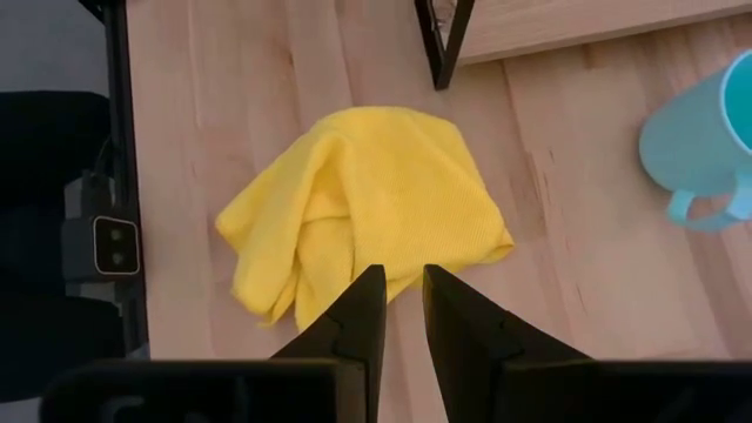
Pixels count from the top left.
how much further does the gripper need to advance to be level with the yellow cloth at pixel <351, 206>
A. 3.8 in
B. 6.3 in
B.
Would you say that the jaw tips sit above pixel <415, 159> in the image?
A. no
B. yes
A.
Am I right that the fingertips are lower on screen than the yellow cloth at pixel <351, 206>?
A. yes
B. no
A.
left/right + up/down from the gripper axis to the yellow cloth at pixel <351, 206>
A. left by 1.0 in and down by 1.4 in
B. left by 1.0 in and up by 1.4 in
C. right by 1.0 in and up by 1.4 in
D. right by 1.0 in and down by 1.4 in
A.
